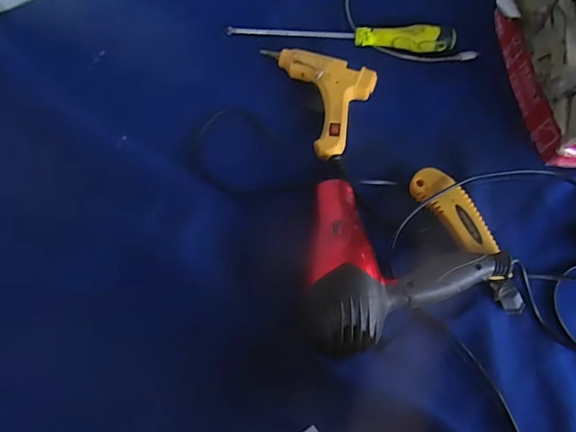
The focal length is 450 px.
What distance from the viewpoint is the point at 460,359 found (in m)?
0.379

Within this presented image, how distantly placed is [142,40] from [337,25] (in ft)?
0.716

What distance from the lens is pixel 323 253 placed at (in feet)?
1.197

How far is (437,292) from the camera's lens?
1.184 feet

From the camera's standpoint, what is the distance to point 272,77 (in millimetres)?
475

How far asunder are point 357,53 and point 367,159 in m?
0.130

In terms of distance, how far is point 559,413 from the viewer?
14.37 inches

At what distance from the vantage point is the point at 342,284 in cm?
33.7

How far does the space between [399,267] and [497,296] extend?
0.299 ft

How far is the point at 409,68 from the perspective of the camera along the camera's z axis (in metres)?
0.491

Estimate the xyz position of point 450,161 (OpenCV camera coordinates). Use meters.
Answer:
(0.164, -0.055, 0.452)

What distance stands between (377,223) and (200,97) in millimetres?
221

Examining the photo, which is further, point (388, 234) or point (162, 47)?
point (162, 47)

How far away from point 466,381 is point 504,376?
0.111 feet

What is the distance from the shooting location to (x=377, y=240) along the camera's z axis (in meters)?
0.420

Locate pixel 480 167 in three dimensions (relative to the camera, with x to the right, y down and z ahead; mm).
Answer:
(193, -48, 446)

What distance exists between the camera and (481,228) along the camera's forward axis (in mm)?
408

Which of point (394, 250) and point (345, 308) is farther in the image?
point (394, 250)

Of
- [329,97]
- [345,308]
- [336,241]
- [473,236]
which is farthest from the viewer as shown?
[329,97]

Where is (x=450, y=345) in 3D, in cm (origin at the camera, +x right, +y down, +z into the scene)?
(14.0, 11.2, 38.4)

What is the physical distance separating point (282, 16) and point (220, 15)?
0.231ft

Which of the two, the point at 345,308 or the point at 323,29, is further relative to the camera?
the point at 323,29

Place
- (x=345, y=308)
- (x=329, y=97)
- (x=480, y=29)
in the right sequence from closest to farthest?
(x=345, y=308), (x=329, y=97), (x=480, y=29)
